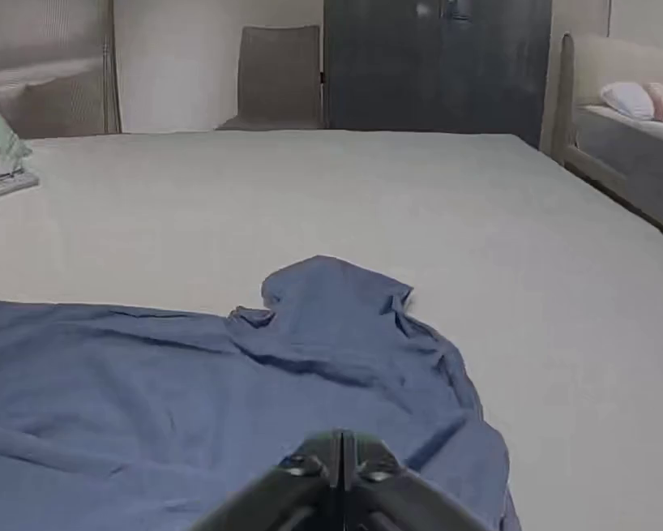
depth reading for point (327, 155) (mm):
1008
point (491, 175) behind point (541, 262) (depth) (mm):
351
farther object (point (626, 270) | point (153, 386)):
point (626, 270)
distance from camera to point (171, 157) (mm):
1009
depth of point (265, 462) (mm):
274
